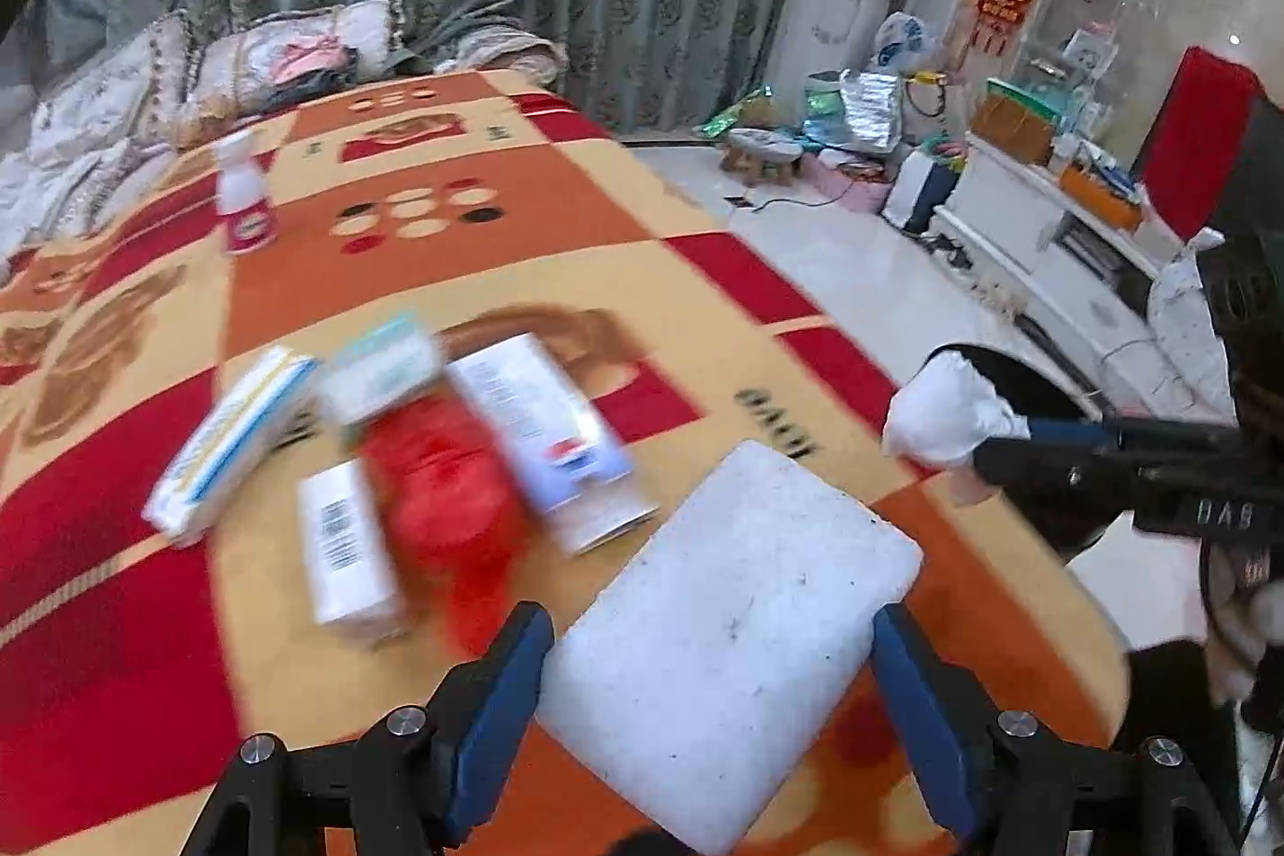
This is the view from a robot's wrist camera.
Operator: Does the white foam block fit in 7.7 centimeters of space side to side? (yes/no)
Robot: Yes
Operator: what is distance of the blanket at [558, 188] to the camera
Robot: 44.3 centimeters
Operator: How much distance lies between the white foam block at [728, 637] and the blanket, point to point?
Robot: 46.8 centimeters
